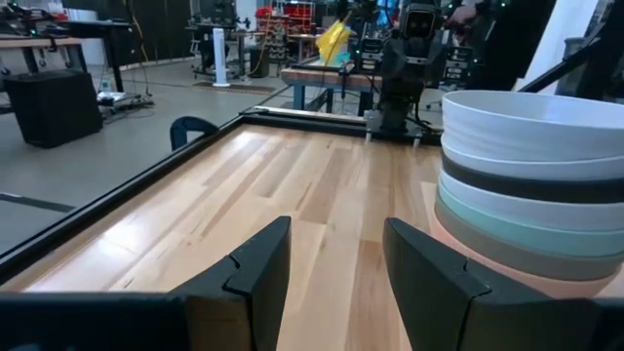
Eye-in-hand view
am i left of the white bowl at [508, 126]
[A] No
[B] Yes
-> B
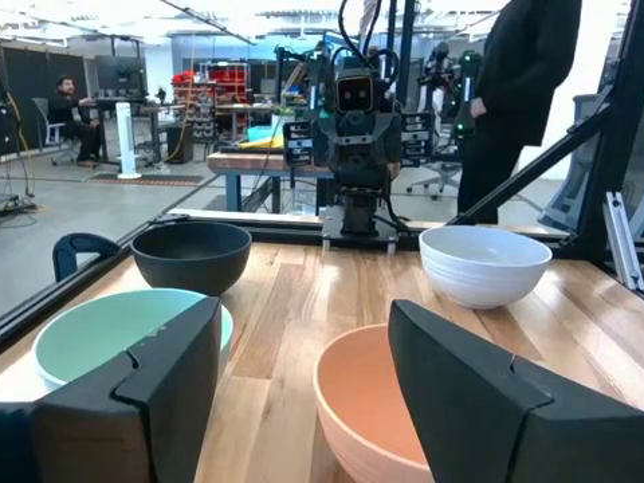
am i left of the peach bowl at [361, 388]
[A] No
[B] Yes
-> B
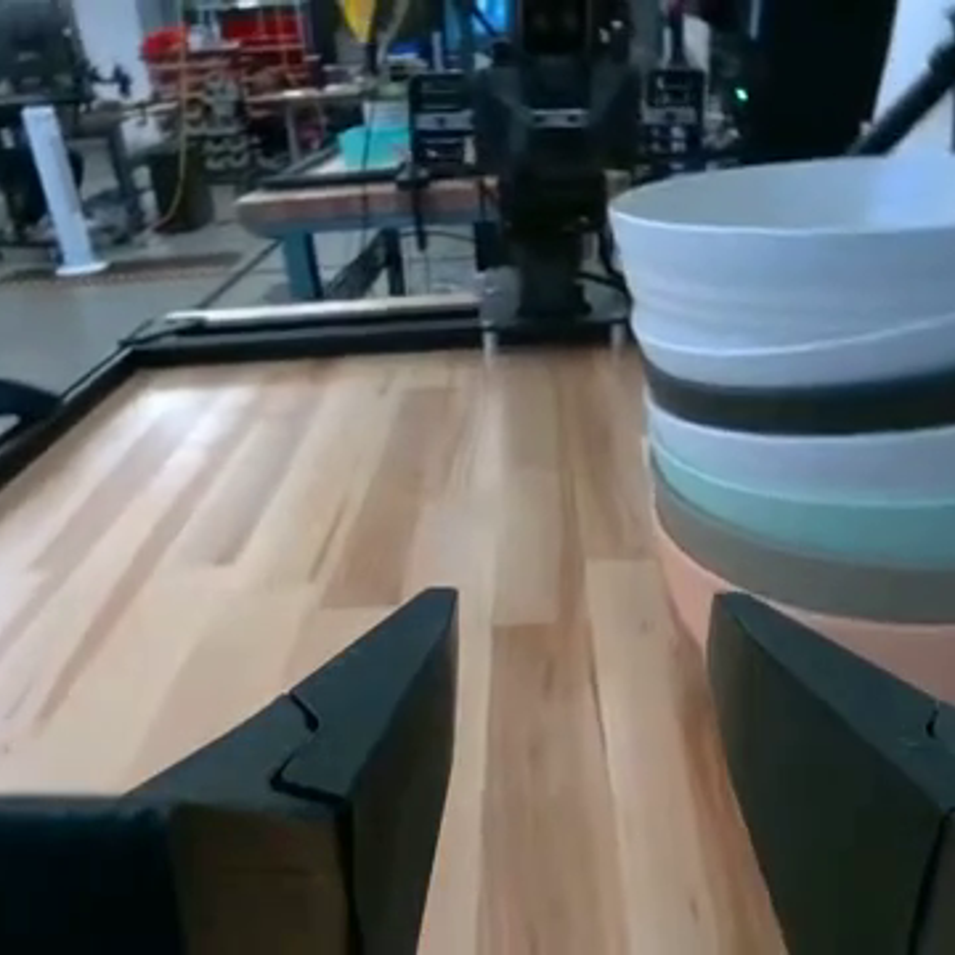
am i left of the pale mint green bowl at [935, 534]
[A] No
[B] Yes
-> B
